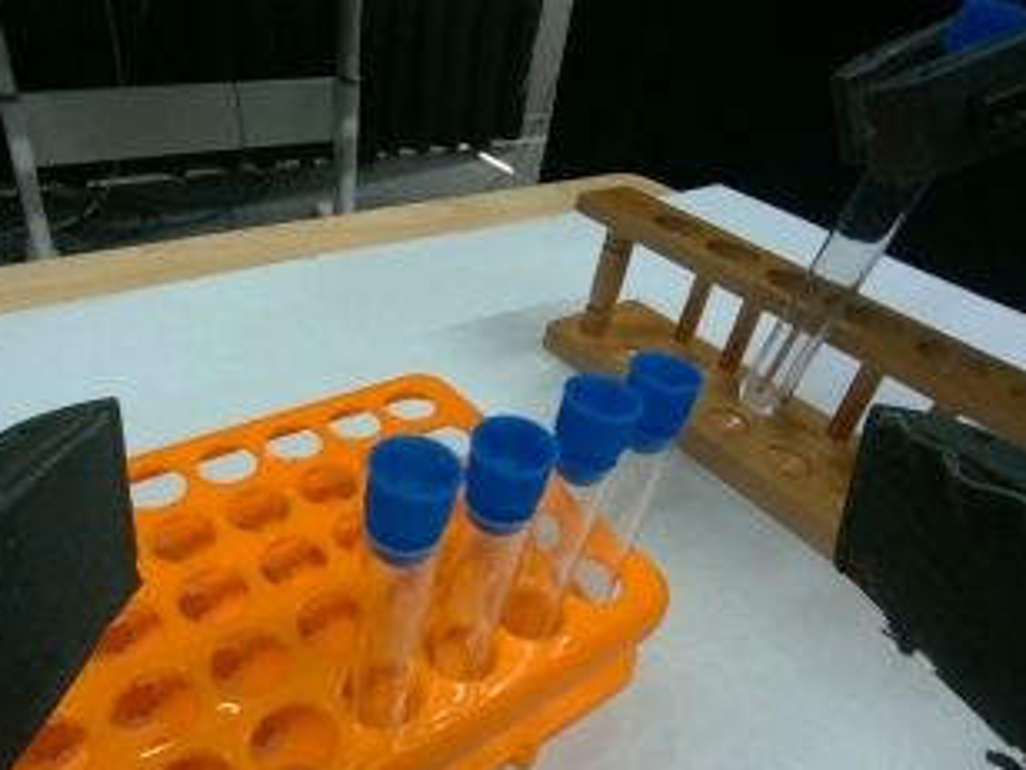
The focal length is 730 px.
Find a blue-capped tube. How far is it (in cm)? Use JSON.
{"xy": [511, 441], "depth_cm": 13.7}
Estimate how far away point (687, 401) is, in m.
0.157
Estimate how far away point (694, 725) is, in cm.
21.8
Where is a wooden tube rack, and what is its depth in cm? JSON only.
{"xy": [781, 458], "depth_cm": 30.6}
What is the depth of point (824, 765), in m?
0.212
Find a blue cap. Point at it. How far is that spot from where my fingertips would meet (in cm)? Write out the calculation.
Where the fingertips would meet: pixel (477, 449), depth ≈ 11.4 cm
Blue cap: pixel (414, 465), depth ≈ 12.6 cm
Forward = object depth - fingertip depth = 12.6 - 11.4 = 1.2 cm
Right of the fingertips ≈ -1.0 cm
Down from the fingertips ≈ 0.4 cm
Total distance = √(forward² + right² + down²) = √(1.2² + (-1.0)² + 0.4²) = 1.6 cm
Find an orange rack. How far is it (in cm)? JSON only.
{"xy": [201, 711], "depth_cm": 15.7}
